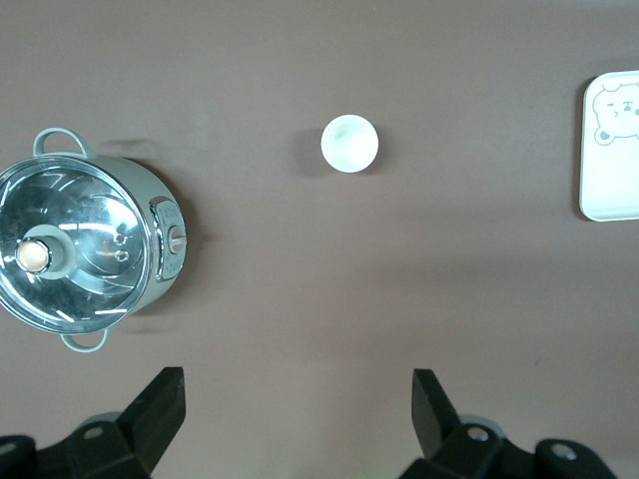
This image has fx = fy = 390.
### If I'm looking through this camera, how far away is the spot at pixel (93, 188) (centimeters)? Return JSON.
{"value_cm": 53.7}

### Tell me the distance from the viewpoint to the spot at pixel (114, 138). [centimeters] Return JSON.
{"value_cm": 61.4}

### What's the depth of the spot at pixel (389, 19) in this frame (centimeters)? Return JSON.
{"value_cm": 57.4}

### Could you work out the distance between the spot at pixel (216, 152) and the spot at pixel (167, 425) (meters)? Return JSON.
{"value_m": 0.534}

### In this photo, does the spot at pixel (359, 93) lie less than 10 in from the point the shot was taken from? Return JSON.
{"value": false}

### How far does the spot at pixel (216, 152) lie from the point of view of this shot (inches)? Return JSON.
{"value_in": 24.1}

